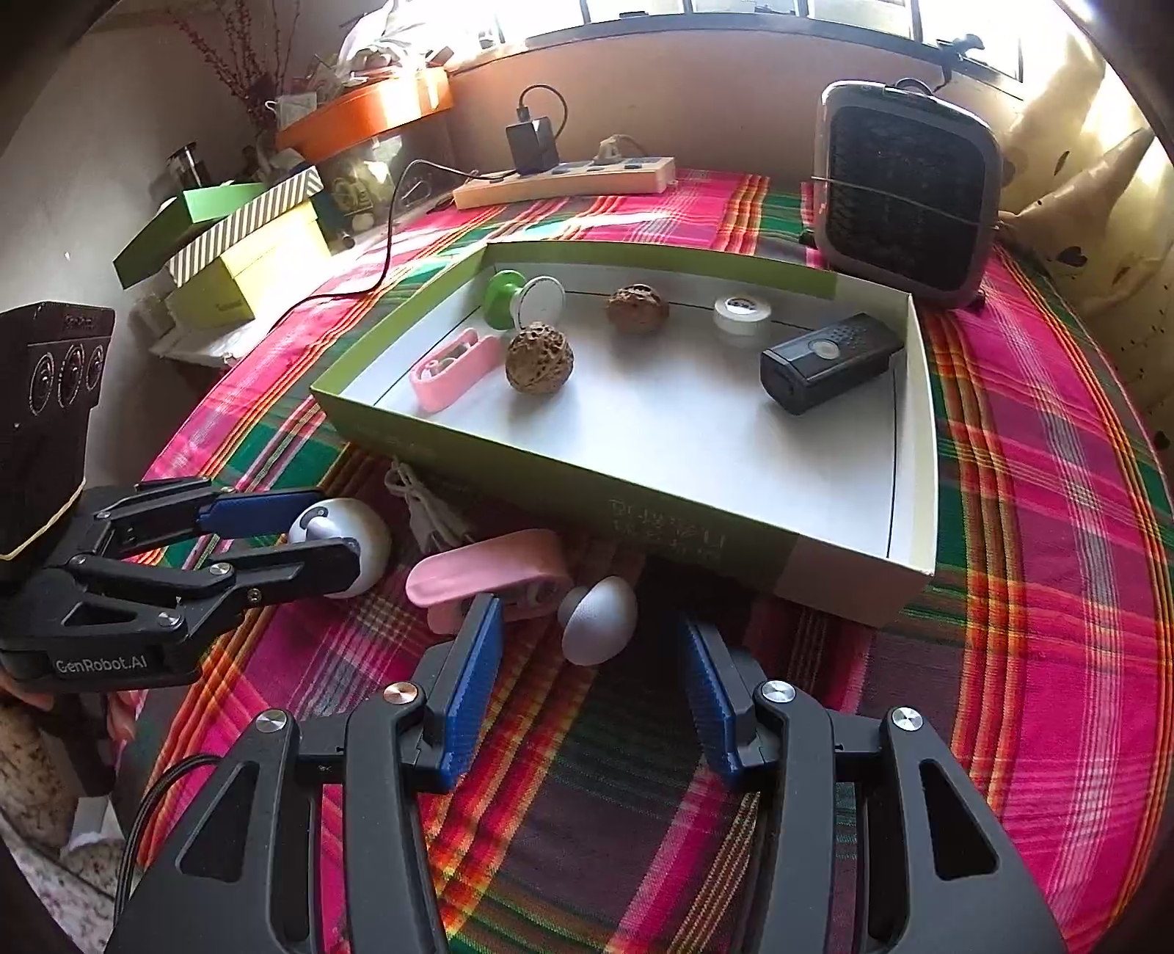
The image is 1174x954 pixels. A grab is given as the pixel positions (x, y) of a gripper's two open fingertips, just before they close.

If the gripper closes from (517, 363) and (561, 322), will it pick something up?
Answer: No

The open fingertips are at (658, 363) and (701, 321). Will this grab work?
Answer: No

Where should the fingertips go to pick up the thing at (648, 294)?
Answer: [[590, 313], [685, 357]]

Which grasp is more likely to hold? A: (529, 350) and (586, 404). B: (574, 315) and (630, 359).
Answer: A

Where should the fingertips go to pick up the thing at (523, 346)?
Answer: [[495, 411], [591, 350]]

